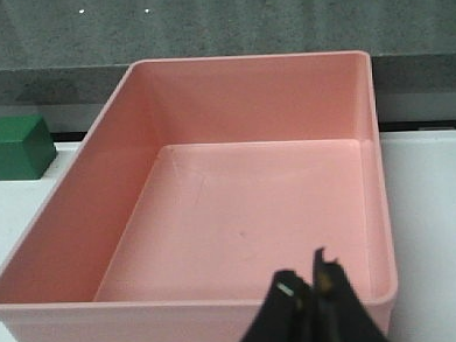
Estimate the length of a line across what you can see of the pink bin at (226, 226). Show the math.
Real size ~ 24.0 cm
Edge pixels: (24, 235), (390, 219)
Size in pixels = sqrt((390 - 24)**2 + (235 - 219)**2) = 366 px
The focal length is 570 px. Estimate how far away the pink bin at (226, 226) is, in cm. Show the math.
Depth = focal length * real size / size in pixels = 570 * 24.0 / 366 = 37.4 cm
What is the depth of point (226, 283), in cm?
46.2
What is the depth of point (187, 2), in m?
0.746
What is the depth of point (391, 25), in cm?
64.4
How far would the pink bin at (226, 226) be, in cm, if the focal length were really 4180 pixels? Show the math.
Depth = focal length * real size / size in pixels = 4180 * 24.0 / 366 = 274.1 cm
